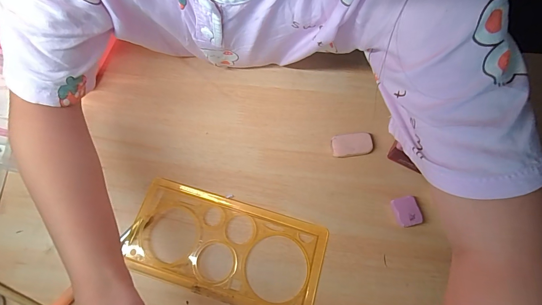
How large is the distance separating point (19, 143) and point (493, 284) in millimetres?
330

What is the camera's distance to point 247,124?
0.365 m

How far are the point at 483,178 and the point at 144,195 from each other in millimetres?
316

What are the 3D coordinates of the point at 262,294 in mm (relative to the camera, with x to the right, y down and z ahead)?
(-9, 144, 295)

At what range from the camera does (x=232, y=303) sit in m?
0.287

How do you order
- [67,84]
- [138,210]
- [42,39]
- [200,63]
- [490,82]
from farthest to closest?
[200,63]
[138,210]
[67,84]
[42,39]
[490,82]

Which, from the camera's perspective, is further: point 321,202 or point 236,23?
point 321,202

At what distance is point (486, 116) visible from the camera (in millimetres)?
150

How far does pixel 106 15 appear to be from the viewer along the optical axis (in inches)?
9.30

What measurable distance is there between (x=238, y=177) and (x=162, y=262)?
0.121m

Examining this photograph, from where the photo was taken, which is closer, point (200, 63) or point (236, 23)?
point (236, 23)

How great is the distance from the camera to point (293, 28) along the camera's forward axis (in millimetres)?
248

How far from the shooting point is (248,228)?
31.6 centimetres

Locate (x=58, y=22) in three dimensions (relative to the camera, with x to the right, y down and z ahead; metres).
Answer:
(-0.153, -0.094, 0.209)

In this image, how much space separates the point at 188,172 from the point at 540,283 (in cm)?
30.9

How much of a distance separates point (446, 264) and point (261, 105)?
0.270 metres

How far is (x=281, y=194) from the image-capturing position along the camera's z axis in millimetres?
329

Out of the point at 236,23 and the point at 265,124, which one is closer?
the point at 236,23

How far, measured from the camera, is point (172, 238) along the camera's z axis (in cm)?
31.7

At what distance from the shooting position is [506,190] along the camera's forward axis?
0.481 ft

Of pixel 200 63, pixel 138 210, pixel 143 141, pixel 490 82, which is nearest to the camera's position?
pixel 490 82

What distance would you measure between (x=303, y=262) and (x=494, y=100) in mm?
225

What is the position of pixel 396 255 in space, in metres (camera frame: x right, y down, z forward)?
(0.131, 0.107, 0.301)
